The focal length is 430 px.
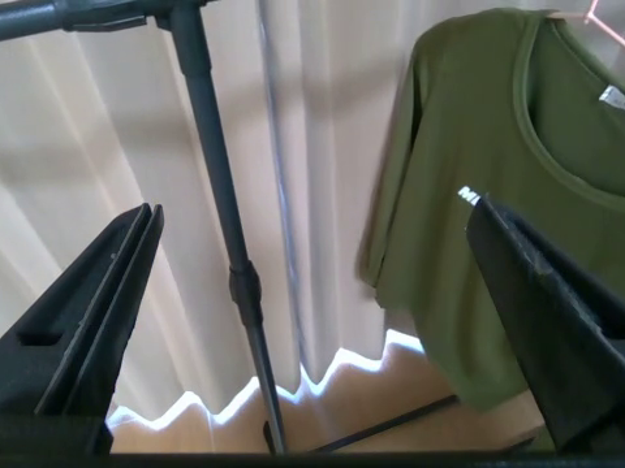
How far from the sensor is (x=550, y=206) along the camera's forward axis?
0.426 meters

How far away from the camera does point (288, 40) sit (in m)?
0.487

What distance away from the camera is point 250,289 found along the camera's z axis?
45.7 cm

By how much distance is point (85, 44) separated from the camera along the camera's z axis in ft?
1.389

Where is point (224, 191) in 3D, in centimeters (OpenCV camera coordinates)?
(-7.8, -3.8, 36.9)

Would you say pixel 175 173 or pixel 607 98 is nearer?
pixel 607 98

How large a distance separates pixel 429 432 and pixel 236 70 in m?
0.957

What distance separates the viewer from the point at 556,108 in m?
0.381

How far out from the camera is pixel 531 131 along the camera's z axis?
0.399 meters

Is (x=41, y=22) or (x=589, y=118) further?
(x=589, y=118)

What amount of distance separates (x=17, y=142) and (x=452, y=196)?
521 millimetres

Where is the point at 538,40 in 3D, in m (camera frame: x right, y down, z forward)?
(0.188, -0.161, 0.362)

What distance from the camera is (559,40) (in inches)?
13.91

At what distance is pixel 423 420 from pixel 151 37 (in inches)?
40.38

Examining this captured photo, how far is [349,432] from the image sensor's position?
103.6 centimetres

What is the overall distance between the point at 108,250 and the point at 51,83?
0.411 m

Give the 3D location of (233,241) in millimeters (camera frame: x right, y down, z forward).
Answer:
(-78, 7, 410)

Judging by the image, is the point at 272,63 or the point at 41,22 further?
the point at 272,63

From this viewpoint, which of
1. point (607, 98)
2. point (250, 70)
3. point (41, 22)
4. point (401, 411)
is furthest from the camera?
point (401, 411)

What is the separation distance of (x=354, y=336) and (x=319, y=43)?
671 millimetres

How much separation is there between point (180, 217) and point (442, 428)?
845 millimetres

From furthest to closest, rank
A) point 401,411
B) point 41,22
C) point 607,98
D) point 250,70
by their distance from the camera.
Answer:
1. point 401,411
2. point 250,70
3. point 607,98
4. point 41,22

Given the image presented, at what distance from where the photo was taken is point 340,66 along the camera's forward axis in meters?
0.531
